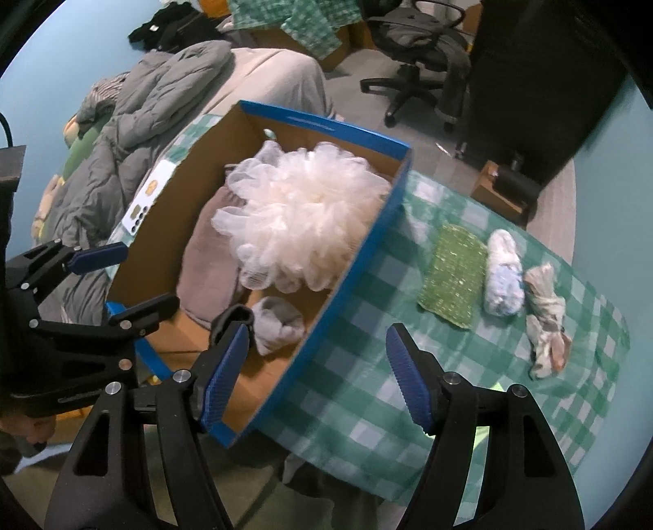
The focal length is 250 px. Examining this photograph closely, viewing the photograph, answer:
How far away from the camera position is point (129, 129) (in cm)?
66.0

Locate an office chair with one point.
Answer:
[420,49]

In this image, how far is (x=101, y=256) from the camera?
0.472 feet

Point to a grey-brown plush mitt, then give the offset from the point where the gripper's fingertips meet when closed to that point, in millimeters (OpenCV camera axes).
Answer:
[208,273], offset (-133, -24, 161)

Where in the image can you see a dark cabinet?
(543, 82)

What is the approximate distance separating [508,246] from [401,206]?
14.3 cm

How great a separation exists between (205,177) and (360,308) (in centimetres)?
25.0

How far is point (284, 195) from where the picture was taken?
0.653 ft

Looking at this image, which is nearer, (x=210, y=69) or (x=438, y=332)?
(x=438, y=332)

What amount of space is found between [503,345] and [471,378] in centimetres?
5.6

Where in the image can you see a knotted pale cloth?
(547, 322)

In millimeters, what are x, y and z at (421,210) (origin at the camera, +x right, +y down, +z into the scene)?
(131, -66, 289)

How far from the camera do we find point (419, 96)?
1080mm

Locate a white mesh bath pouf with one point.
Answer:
(298, 220)

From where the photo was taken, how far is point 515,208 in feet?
2.69

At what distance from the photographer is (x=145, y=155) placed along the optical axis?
0.75 m

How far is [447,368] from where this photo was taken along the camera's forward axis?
236 mm

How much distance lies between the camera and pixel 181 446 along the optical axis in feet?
0.15

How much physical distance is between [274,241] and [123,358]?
0.465ft

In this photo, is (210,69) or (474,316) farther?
(210,69)

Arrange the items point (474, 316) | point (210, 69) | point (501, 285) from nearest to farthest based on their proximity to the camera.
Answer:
point (501, 285) → point (474, 316) → point (210, 69)

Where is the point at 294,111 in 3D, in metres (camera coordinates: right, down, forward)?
(-0.023, -0.161, 0.231)
